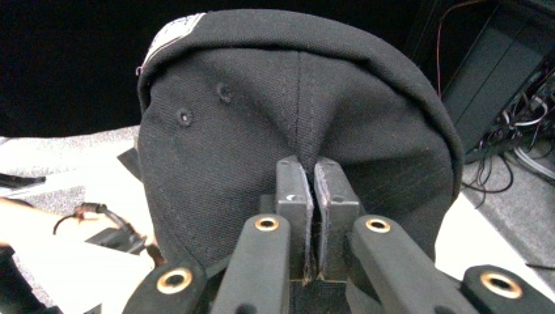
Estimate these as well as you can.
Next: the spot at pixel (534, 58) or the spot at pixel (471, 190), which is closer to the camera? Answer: The spot at pixel (534, 58).
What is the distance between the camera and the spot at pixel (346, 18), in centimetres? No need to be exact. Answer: 119 cm.
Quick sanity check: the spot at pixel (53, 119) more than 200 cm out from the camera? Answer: No.
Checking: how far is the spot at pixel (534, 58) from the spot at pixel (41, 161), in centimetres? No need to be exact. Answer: 200 cm.
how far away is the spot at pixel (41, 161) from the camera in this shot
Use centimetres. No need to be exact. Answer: 124 cm.
